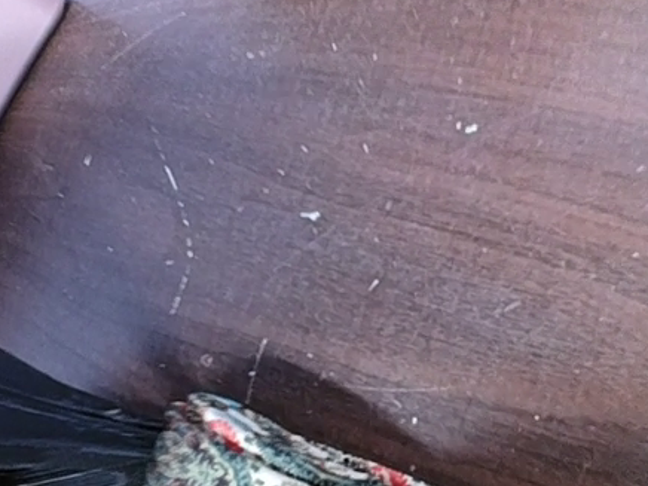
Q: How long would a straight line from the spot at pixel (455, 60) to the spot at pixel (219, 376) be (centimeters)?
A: 10.9 cm
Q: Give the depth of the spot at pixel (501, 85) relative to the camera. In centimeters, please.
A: 12.0 cm
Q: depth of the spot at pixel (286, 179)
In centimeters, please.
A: 14.4 cm
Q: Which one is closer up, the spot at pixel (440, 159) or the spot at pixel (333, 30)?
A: the spot at pixel (440, 159)
